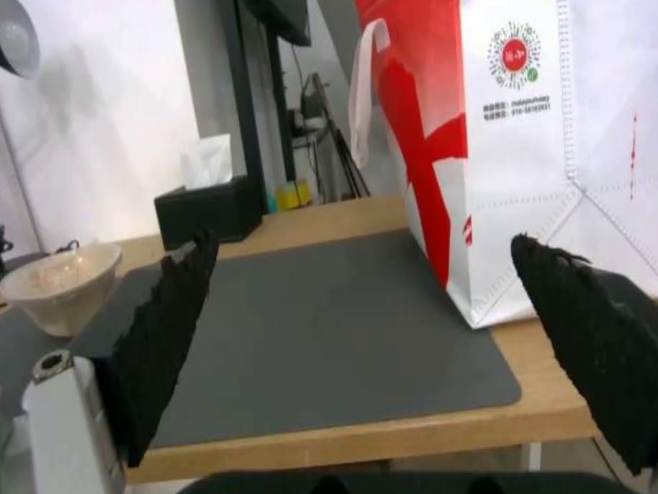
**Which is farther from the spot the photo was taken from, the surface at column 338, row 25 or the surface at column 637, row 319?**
The surface at column 338, row 25.

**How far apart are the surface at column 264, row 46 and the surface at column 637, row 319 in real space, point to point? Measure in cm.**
153.4 centimetres.

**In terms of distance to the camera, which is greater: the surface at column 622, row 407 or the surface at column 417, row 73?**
The surface at column 417, row 73.

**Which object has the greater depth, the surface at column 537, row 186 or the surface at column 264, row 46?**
The surface at column 264, row 46.

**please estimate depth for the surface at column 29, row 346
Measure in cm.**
52.4 centimetres.

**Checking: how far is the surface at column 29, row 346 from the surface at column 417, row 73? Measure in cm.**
61.3 centimetres.

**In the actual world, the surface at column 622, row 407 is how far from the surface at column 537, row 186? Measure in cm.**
28.0 centimetres.

